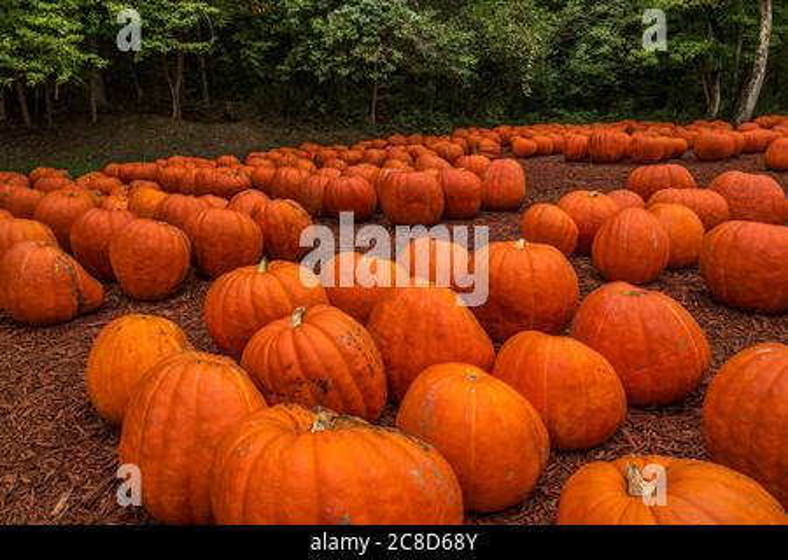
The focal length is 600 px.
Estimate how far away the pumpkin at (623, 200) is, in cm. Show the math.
Edge pixels: (606, 193), (644, 204)
True size ≈ 37.5 cm
Size in pixels = √((644 - 606)² + (204 - 193)²) = 40 px
Depth = focal length · true size / size in pixels = 600 · 37.5 / 40 = 562.5 cm
